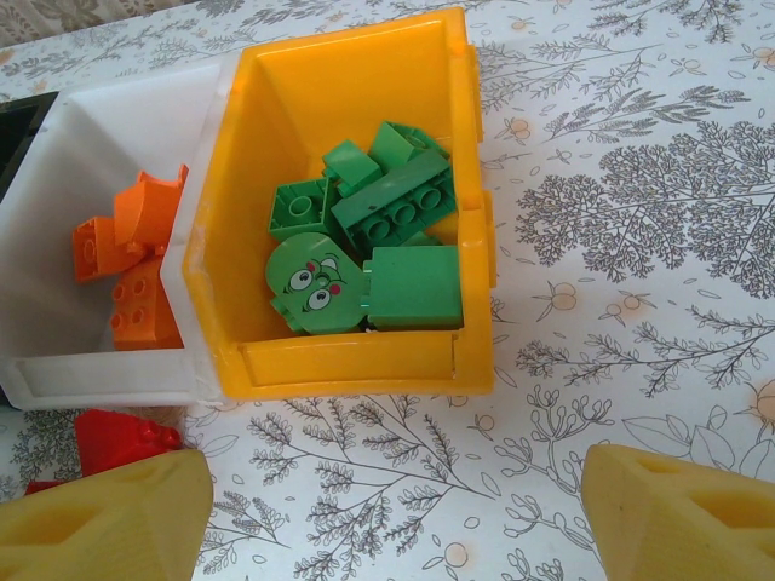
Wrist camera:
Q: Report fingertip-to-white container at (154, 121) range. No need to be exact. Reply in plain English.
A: That's about 279 millimeters.
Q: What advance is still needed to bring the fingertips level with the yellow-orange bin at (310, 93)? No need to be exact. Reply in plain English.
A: The yellow-orange bin is 214 millimeters ahead.
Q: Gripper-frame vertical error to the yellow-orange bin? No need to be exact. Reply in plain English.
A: 60 millimeters up.
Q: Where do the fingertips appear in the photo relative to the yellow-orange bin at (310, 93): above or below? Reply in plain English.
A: In the photo, the fingertips are below the yellow-orange bin at (310, 93).
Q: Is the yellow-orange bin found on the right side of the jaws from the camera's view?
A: nope
